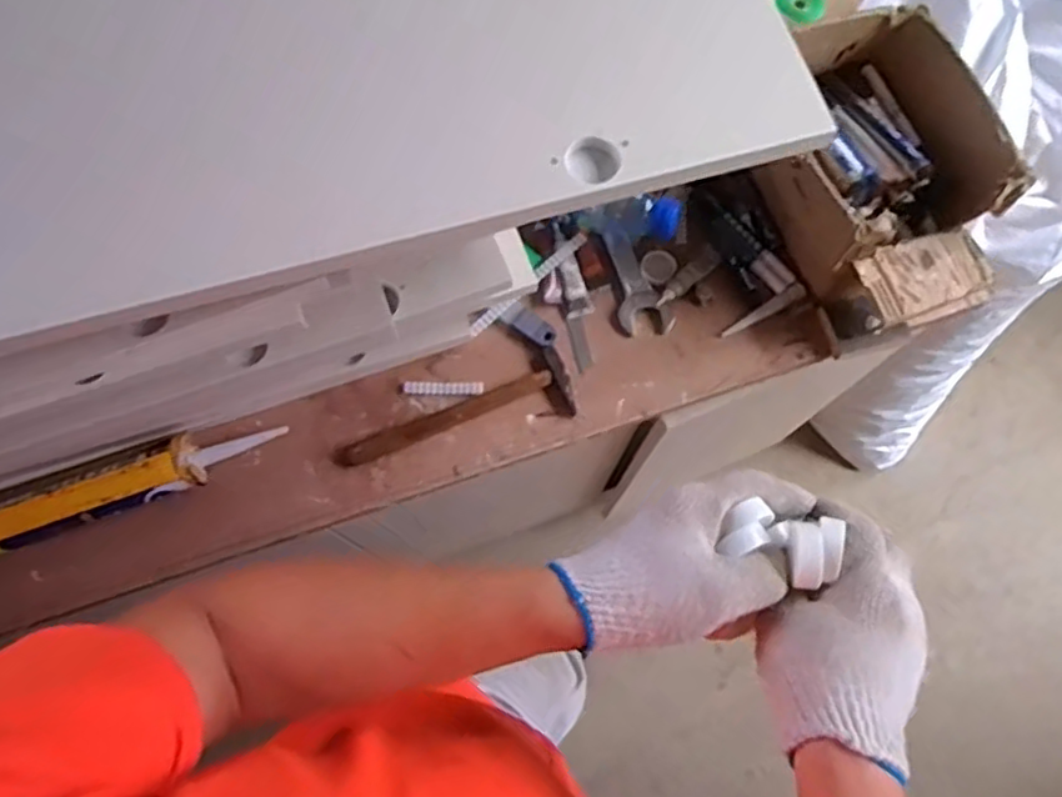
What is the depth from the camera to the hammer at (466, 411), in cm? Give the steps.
Edge pixels: (332, 457), (574, 400)
True span across the view: about 25.3 cm
Span in the image = sqrt((574 - 332)^2 + (457 - 400)^2) = 249 px
Focal length: about 750 px
Distance from the camera = focal length * true span / span in the image = 750 * 25.3 / 249 = 76.2 cm
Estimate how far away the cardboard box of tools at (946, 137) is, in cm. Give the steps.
Edge pixels: (811, 26), (944, 318)
True span across the view: about 32.5 cm
Span in the image = sqrt((944 - 811)^2 + (318 - 26)^2) = 321 px
Distance from the camera = focal length * true span / span in the image = 750 * 32.5 / 321 = 75.9 cm
